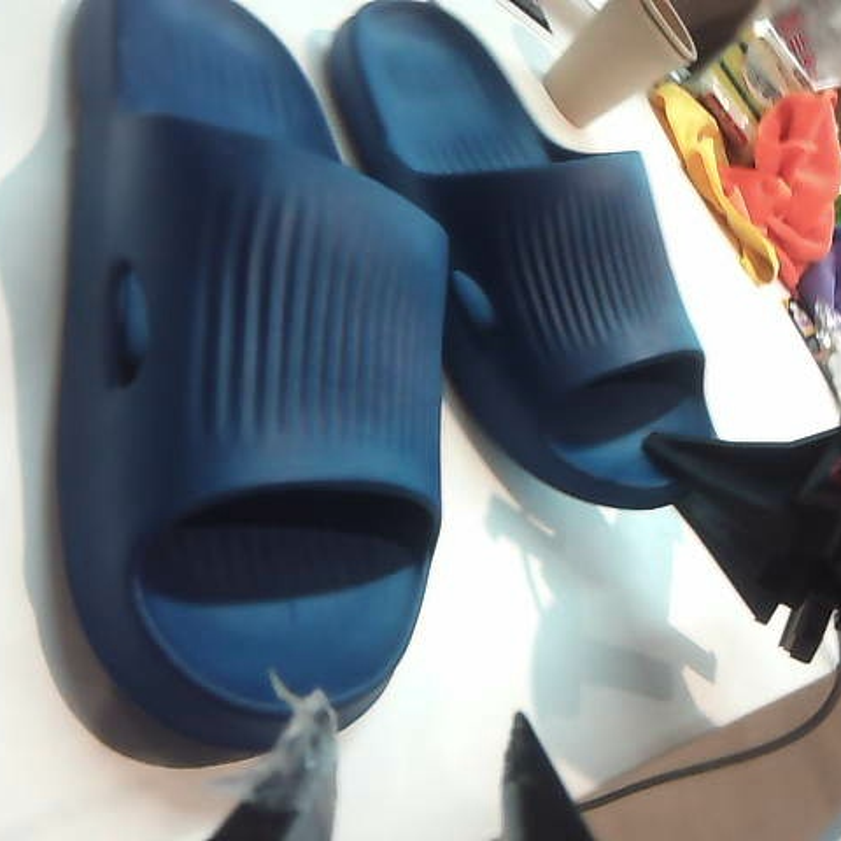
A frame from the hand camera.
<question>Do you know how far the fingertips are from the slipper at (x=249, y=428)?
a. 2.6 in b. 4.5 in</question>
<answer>b</answer>
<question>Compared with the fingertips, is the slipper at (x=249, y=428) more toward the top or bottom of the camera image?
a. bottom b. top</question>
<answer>b</answer>
